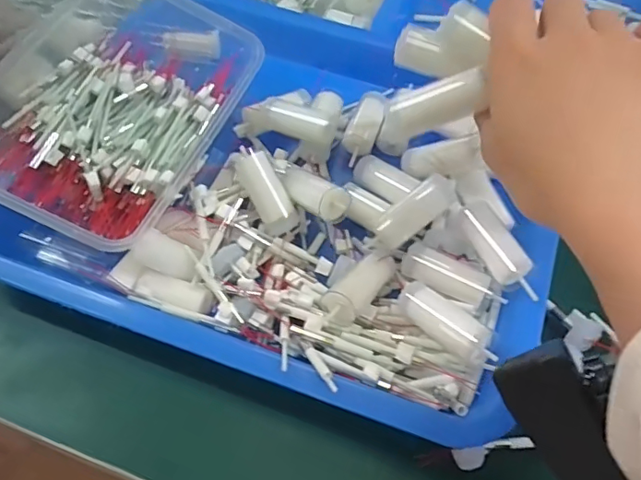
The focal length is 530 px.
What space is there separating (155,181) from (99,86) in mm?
76

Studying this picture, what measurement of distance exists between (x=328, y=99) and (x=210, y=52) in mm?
99

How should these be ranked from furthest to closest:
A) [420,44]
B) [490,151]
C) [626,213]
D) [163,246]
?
[163,246], [420,44], [490,151], [626,213]

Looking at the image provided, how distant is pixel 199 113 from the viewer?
0.324 meters

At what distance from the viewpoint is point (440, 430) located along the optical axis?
0.817 ft

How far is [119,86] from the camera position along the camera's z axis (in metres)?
0.327

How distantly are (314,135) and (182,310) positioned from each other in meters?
0.134

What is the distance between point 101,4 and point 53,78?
0.212 meters

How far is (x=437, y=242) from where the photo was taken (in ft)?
0.994

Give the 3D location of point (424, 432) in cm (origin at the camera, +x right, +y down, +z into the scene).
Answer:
(5.0, 9.2, 25.0)

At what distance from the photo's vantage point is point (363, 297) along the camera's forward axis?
0.911 ft

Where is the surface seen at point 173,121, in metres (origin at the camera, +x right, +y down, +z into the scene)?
(-0.089, -0.072, 0.323)

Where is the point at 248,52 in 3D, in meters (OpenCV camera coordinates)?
(-0.046, -0.121, 0.340)

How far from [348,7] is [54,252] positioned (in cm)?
31.5

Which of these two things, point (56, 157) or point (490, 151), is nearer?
point (490, 151)

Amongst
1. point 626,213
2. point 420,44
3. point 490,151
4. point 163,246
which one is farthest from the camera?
point 163,246

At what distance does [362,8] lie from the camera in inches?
18.20

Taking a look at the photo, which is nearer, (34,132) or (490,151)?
(490,151)

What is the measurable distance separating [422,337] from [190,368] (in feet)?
0.430

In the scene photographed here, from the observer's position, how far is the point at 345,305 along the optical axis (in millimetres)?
270

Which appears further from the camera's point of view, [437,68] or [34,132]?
[34,132]

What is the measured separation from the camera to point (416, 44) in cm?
27.1

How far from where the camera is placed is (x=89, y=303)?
283 millimetres
